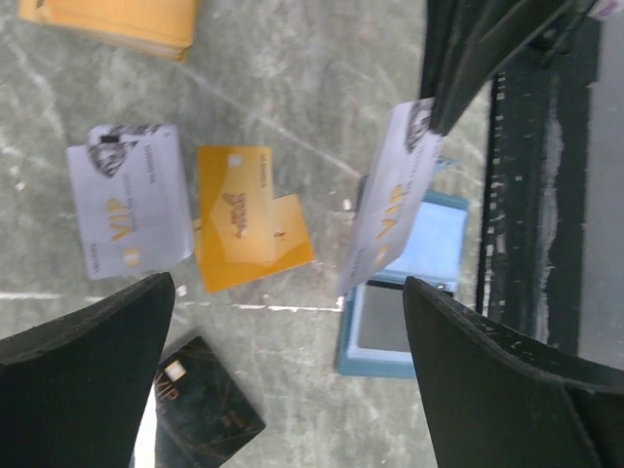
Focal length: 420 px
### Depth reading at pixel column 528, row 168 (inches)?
15.9 inches

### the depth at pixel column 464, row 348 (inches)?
3.7 inches

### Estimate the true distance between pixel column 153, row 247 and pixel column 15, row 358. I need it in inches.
8.4 inches

